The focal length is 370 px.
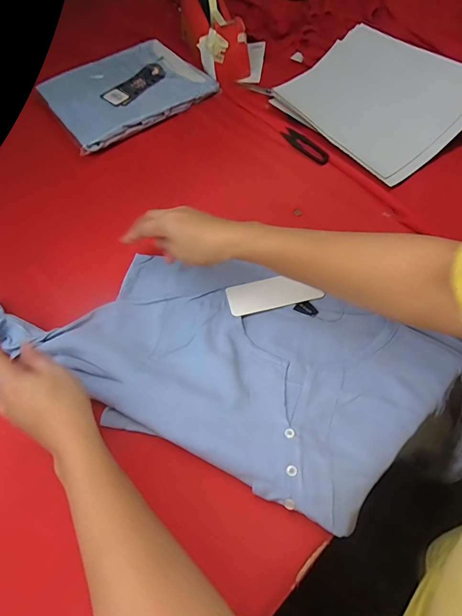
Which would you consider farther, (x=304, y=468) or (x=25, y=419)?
(x=304, y=468)

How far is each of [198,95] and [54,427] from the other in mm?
594

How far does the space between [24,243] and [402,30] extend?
725mm

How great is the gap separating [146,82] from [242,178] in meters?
0.27

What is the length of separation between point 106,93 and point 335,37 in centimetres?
44.1

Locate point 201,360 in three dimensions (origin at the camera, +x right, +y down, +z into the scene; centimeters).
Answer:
(-3.5, 6.3, 43.4)

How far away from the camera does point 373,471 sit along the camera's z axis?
372 mm

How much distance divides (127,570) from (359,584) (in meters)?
0.77

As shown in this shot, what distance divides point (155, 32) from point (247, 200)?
495 millimetres

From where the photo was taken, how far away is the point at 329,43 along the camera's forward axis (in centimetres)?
69.0

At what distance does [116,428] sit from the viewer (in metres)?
0.41

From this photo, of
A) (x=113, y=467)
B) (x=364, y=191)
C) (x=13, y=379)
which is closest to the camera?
(x=113, y=467)

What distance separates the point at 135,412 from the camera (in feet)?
1.30

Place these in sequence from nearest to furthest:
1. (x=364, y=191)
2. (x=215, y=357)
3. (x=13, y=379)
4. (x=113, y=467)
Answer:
(x=113, y=467), (x=13, y=379), (x=215, y=357), (x=364, y=191)

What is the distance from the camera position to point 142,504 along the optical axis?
0.955 ft

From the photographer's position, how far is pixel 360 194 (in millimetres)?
538

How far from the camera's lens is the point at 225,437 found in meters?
0.37

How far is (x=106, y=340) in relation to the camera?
0.44 metres

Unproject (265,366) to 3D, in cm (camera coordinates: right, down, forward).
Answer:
(4.1, 6.9, 42.9)

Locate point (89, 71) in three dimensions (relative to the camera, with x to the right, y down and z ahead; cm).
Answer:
(-26.5, -44.0, 68.1)

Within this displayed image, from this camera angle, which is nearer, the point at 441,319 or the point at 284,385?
the point at 441,319

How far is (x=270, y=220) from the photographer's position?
0.54 metres

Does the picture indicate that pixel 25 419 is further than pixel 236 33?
No
